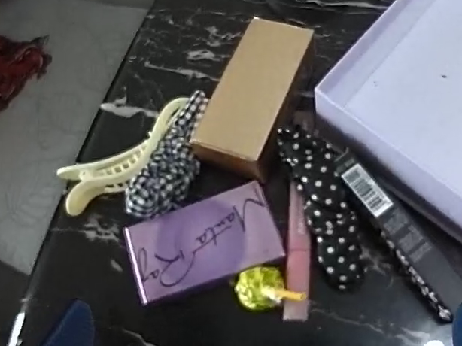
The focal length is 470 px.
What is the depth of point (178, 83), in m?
0.34
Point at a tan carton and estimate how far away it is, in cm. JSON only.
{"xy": [256, 107], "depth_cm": 27.6}
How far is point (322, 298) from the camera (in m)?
0.26
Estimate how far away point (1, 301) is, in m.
1.03
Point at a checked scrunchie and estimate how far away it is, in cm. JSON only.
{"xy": [162, 171], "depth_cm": 28.3}
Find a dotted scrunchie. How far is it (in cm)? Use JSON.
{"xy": [332, 201], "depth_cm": 25.5}
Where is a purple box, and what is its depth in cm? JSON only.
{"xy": [204, 247], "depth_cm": 26.8}
